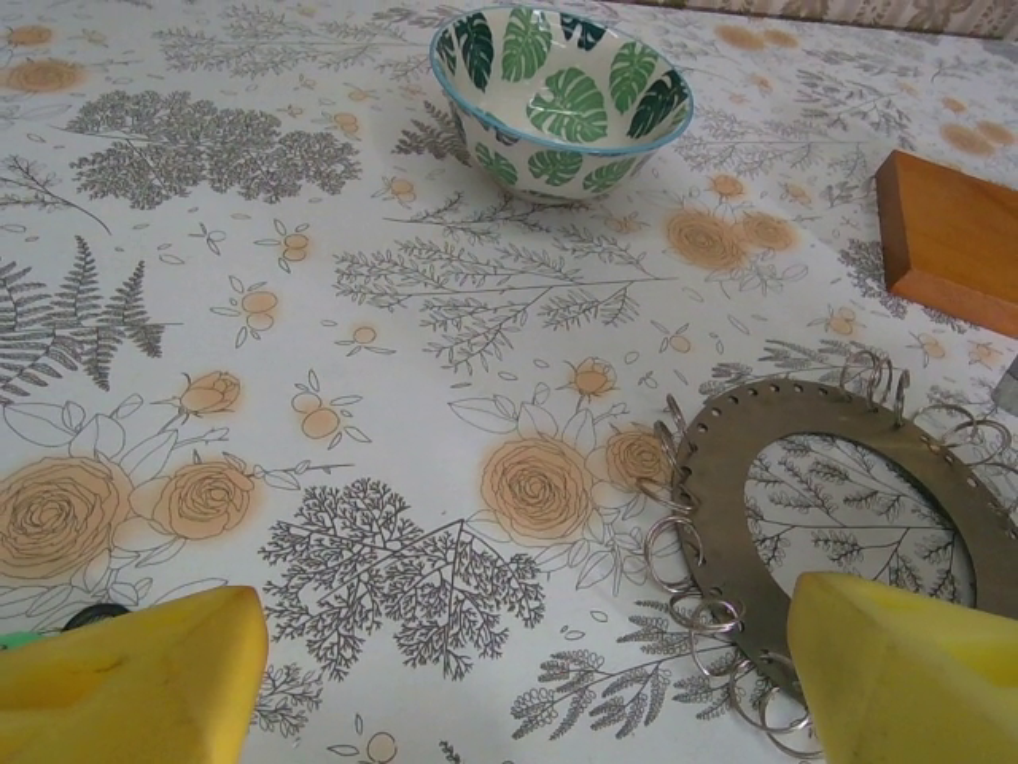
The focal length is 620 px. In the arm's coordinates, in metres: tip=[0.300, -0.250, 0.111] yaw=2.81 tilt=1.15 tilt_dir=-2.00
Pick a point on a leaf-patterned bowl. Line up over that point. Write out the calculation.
Leaf-patterned bowl: at (560, 96)
Spot straight below the gripper: (451, 729)
Error right in the image ≈ 0.038 m
Error up in the image ≈ 0.296 m
Image right, in the arm's axes = (cos(yaw), sin(yaw)) = (cos(2.81), sin(2.81)) = (-0.946, 0.326)
Image up, in the arm's axes = (-sin(yaw), cos(yaw)) = (-0.326, -0.946)
Move = error right × image right + error up × image up = 0.038 × (-0.946, 0.326) + 0.296 × (-0.326, -0.946) = (-0.132, -0.268) m
New position = tip + move = (0.300, -0.250) + (-0.132, -0.268) = (0.168, -0.518) m
Length of the move = √((-0.132)² + (-0.268)²) = 0.299 m
Lined up before moving (within 0.02 m)? 0.299 ≥ 0.02, so no
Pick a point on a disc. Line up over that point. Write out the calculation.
Disc: at (732, 478)
Spot straight below the gripper: (451, 729)
Error right in the image ≈ 0.099 m
Error up in the image ≈ 0.085 m
Image right, in the arm's axes = (cos(yaw), sin(yaw)) = (cos(2.81), sin(2.81)) = (-0.946, 0.326)
Image up, in the arm's axes = (-sin(yaw), cos(yaw)) = (-0.326, -0.946)
Move = error right × image right + error up × image up = 0.099 × (-0.946, 0.326) + 0.085 × (-0.326, -0.946) = (-0.121, -0.048) m
New position = tip + move = (0.300, -0.250) + (-0.121, -0.048) = (0.179, -0.298) m
Length of the move = √((-0.121)² + (-0.048)²) = 0.130 m
Lined up before moving (within 0.02 m)? 0.130 ≥ 0.02, so no
